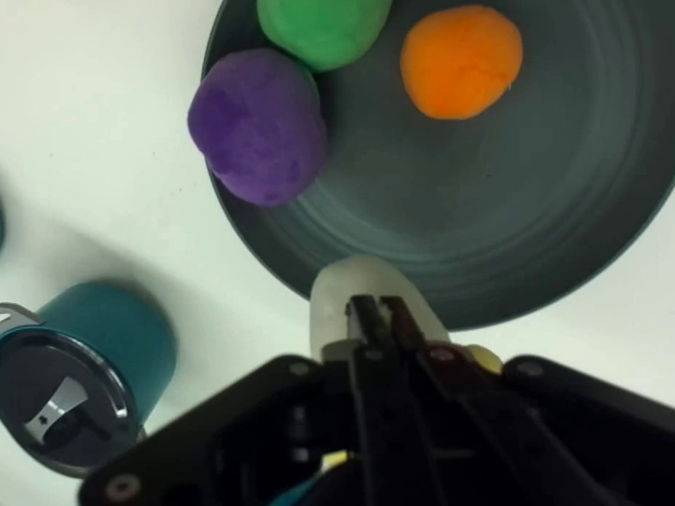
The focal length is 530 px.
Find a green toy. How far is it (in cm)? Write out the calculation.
Pixel: (327, 30)
Edge pixels: (266, 36), (377, 36)
Size in the image = 377 − 266 = 111 px
Physical size ≈ 5.3 cm
Depth = focal length × physical size ÷ size in the image = 530 × 5.3 ÷ 111 = 25.3 cm
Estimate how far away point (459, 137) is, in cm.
30.3
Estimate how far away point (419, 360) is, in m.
0.127
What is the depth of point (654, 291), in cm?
31.5
